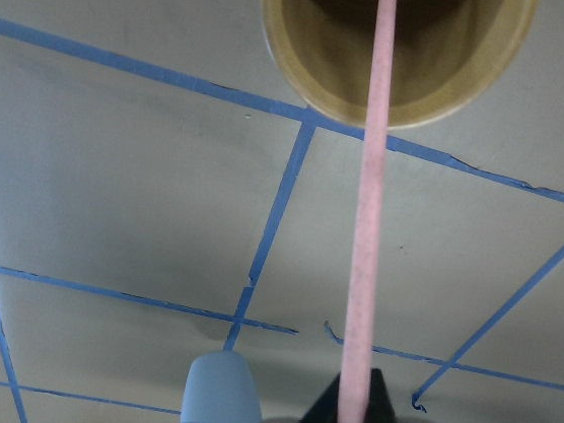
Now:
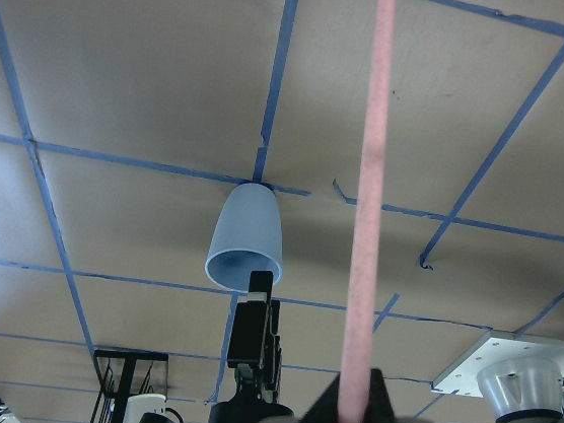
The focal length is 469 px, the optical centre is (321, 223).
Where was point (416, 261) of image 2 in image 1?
[408, 399]
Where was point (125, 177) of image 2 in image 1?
[88, 304]
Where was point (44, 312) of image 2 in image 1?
out of view
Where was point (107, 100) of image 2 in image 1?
[74, 232]
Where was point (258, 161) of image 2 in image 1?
[242, 300]
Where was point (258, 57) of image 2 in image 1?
[252, 205]
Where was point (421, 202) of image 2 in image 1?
[419, 348]
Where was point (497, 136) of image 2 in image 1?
[509, 295]
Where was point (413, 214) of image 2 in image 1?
[409, 358]
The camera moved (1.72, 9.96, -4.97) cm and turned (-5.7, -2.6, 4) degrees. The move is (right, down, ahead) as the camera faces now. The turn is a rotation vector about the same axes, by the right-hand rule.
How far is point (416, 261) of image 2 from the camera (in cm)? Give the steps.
In image 1: (408, 399)
Lens distortion: small
Without the rotation = (408, 399) rotated by (5.7, 2.6, -4) degrees = (437, 342)
Parallax in y = 342 - 261 = 81 px
Pixels from centre = 342 - 223 = 119 px
Depth = (focal length · move down - pixels from centre · move ahead) / parallax = (469 · 9.96 - 119 · (-4.97)) / 81 = (4671.24 - (-591.43)) / 81 = 5262.67 / 81 = 65.0 cm
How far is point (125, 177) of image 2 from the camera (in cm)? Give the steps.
In image 1: (88, 304)
Lens distortion: small
Without the rotation = (88, 304) rotated by (5.7, 2.6, -4) degrees = (121, 270)
Parallax in y = 270 - 177 = 93 px
Pixels from centre = 270 - 223 = 47 px
Depth = (focal length · move down - pixels from centre · move ahead) / parallax = (469 · 9.96 - 47 · (-4.97)) / 93 = (4671.24 - (-233.59)) / 93 = 4904.83 / 93 = 52.7 cm
